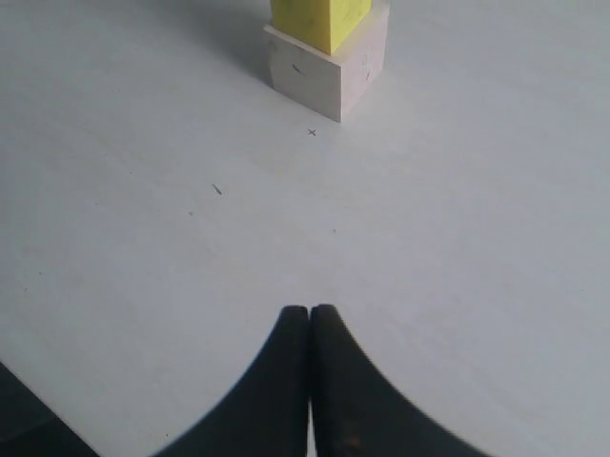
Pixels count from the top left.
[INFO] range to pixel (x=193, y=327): 38.2 centimeters
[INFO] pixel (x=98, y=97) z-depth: 49.6 centimeters
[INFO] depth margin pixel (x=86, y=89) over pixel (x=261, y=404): 42.8 centimeters
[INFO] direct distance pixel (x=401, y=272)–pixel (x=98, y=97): 35.7 centimeters
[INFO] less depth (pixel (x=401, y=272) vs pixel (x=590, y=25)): pixel (x=401, y=272)
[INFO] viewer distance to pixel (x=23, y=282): 41.2 centimeters
